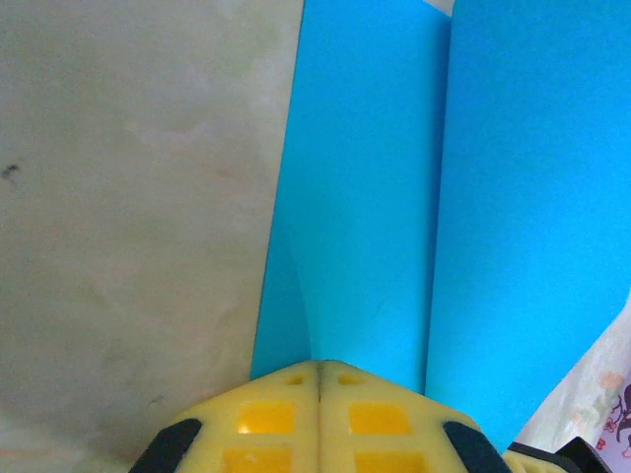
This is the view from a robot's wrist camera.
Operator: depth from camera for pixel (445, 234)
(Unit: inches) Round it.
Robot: 4 inches
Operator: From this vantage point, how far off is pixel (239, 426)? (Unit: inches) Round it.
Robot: 3 inches
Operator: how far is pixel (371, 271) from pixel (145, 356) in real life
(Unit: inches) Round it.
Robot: 2 inches
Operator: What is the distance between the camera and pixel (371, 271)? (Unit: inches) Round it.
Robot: 4 inches
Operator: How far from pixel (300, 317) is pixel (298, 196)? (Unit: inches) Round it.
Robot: 1 inch
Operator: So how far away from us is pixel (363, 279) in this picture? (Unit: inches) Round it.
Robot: 4 inches
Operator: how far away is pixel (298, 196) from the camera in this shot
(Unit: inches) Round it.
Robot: 3 inches
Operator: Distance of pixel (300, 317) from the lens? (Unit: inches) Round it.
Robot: 3 inches
